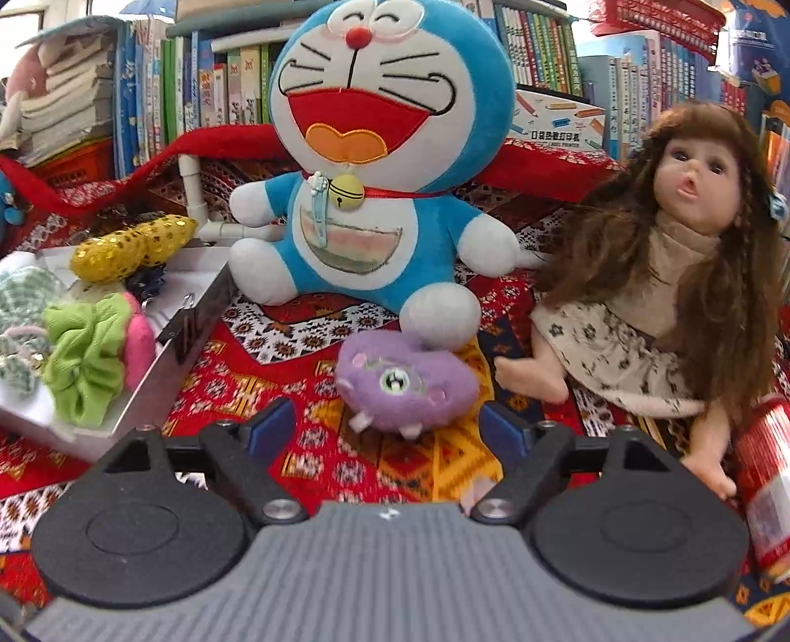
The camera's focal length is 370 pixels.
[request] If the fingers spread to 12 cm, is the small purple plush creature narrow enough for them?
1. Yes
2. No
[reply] 1
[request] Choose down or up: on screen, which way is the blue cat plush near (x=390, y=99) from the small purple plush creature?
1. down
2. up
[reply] 2
